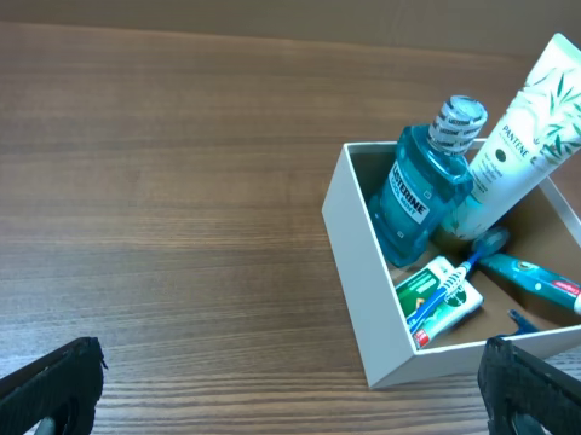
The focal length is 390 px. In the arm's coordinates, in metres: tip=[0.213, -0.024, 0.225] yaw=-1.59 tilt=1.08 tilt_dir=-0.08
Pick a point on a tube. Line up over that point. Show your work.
Tube: pixel (571, 100)
Where the gripper would land: below the image
Error right in the image: about 0.198 m
Error up in the image: about 0.197 m
Image right, in the arm's axes = (cos(yaw), sin(yaw)) = (cos(-1.59), sin(-1.59)) = (-0.019, -1.000)
Image up, in the arm's axes = (-sin(yaw), cos(yaw)) = (1.000, -0.019)
Move = error right * image right + error up * image up = 0.198 * (-0.019, -1.000) + 0.197 * (1.000, -0.019) = (0.193, -0.202) m
Target = tip + move = (0.213, -0.024) + (0.193, -0.202) = (0.406, -0.226) m
Distance to move = sqrt(0.193^2 + (-0.202)^2) = 0.279 m
Lined up before the move (within 0.02 m)? 0.279 >= 0.02, so no
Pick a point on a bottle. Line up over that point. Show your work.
Bottle: pixel (429, 185)
Where the gripper would land: below the image
Error right in the image: about 0.121 m
Error up in the image: about 0.172 m
Image right, in the arm's axes = (cos(yaw), sin(yaw)) = (cos(-1.59), sin(-1.59)) = (-0.019, -1.000)
Image up, in the arm's axes = (-sin(yaw), cos(yaw)) = (1.000, -0.019)
Move = error right * image right + error up * image up = 0.121 * (-0.019, -1.000) + 0.172 * (1.000, -0.019) = (0.170, -0.124) m
Target = tip + move = (0.213, -0.024) + (0.170, -0.124) = (0.383, -0.148) m
Distance to move = sqrt(0.170^2 + (-0.124)^2) = 0.210 m
Lined up before the move (within 0.02 m)? 0.210 >= 0.02, so no
